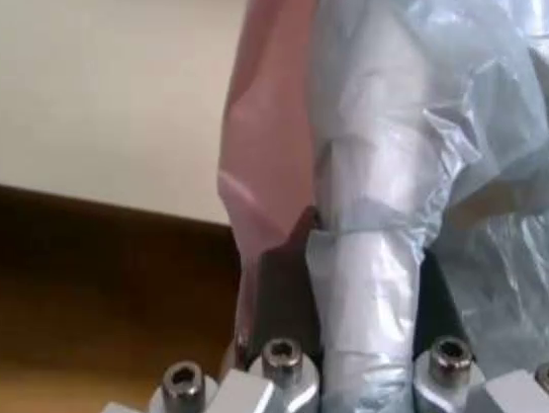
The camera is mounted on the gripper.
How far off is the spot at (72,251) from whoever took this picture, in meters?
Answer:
0.583 meters
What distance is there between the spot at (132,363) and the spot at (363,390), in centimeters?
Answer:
44.9 centimeters
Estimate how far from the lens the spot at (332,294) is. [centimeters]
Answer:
9.9 centimeters
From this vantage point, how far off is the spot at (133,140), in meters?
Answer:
0.277 meters
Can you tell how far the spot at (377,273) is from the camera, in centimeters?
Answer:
9.7 centimeters
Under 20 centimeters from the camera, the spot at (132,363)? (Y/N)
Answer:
N
